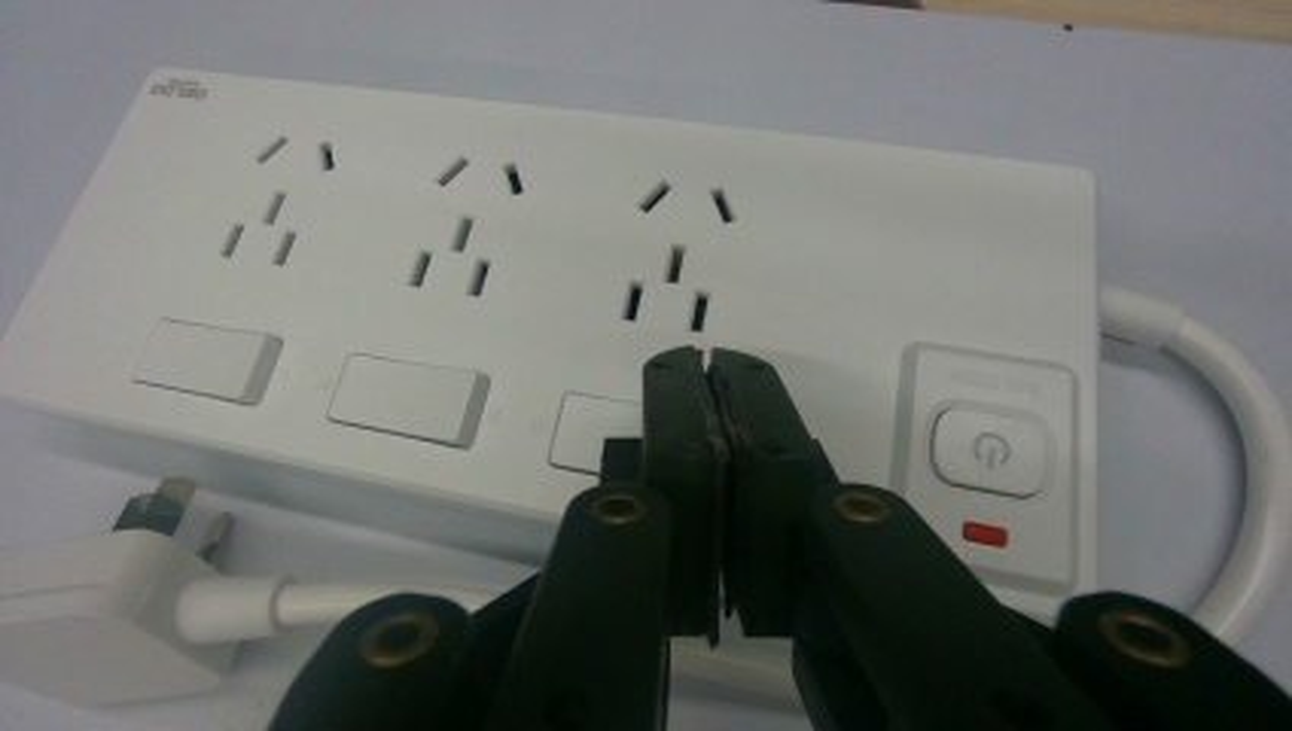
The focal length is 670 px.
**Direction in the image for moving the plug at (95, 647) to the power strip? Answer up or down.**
up

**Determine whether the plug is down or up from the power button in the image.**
down

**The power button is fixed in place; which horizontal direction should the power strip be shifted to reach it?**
right

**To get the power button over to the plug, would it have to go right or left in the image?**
left

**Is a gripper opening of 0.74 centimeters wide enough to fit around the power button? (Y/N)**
N

